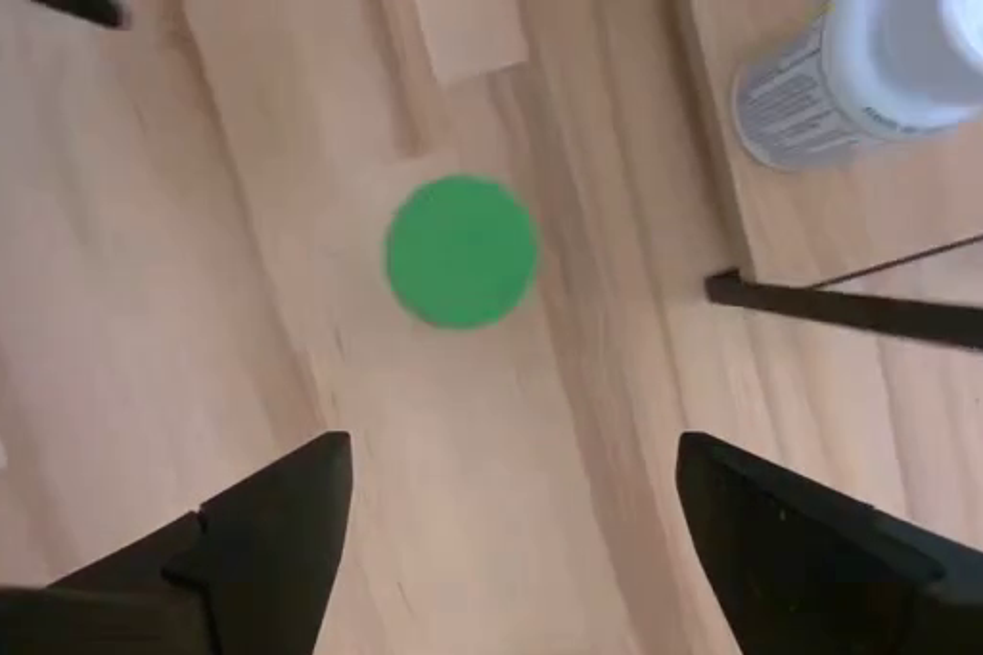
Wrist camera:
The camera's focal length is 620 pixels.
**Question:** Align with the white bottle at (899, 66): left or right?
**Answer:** right

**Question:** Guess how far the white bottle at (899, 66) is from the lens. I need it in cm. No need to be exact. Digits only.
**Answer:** 15

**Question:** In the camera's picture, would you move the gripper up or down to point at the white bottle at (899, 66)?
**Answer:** up

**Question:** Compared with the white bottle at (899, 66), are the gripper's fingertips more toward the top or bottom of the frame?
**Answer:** bottom

